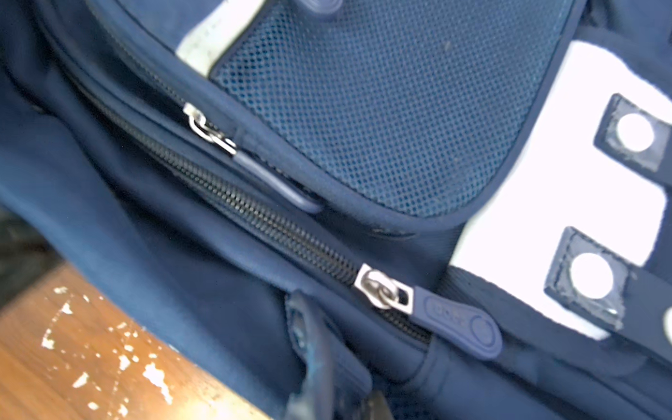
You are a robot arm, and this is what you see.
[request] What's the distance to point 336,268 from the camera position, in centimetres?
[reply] Looks like 11.1 cm.
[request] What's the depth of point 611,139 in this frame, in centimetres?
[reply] Close to 14.2 cm.
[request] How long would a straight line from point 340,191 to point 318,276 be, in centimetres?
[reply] Best guess: 2.8 cm.
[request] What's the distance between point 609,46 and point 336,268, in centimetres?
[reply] Roughly 15.3 cm in a straight line.
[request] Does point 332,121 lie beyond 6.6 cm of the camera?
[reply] Yes.
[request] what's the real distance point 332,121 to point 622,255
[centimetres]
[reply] 12.2 cm or so.
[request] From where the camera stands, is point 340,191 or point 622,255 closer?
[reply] Should be point 340,191.
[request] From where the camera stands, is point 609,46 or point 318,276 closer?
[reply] Point 318,276 is closer to the camera.
